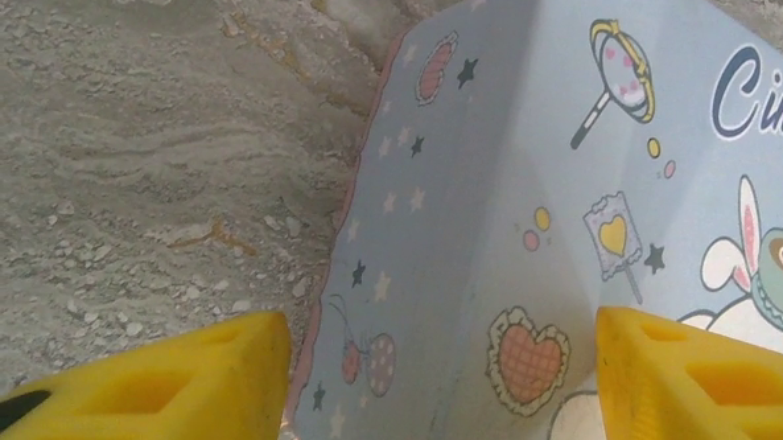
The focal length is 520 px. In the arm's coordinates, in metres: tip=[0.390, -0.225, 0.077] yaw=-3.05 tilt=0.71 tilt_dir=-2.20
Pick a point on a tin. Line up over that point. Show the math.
Tin: at (555, 171)
Spot straight below the gripper: (436, 339)
Error right in the picture ≈ 0.014 m
Error up in the picture ≈ 0.031 m
Picture right, in the arm's axes = (cos(yaw), sin(yaw)) = (cos(-3.05), sin(-3.05)) = (-0.996, -0.091)
Picture up, in the arm's axes = (-sin(yaw), cos(yaw)) = (0.091, -0.996)
Move = error right × picture right + error up × picture up = 0.014 × (-0.996, -0.091) + 0.031 × (0.091, -0.996) = (-0.011, -0.032) m
Target = tip + move = (0.390, -0.225) + (-0.011, -0.032) = (0.379, -0.257) m
Distance to move = √((-0.011)² + (-0.032)²) = 0.034 m
Lined up before the move (within 0.02 m)? 0.034 ≥ 0.02, so no
